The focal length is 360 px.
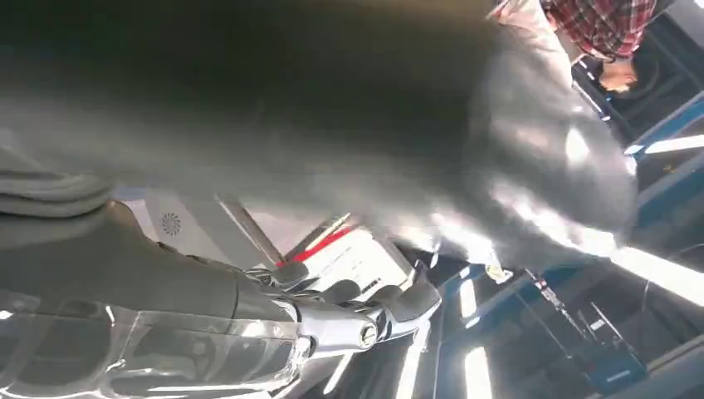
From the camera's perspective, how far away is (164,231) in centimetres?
138.0

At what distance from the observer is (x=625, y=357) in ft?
5.66

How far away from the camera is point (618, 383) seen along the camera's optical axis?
172.9cm

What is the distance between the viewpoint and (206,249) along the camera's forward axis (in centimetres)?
135.9

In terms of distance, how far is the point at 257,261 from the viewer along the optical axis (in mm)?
1398

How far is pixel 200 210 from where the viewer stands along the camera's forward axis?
1415 mm

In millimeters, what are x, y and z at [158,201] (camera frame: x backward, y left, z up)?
(-1373, 749, 2)

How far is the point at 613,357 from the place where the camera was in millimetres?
1743

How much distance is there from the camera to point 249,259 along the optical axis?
1382mm

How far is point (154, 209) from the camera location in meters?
1.38
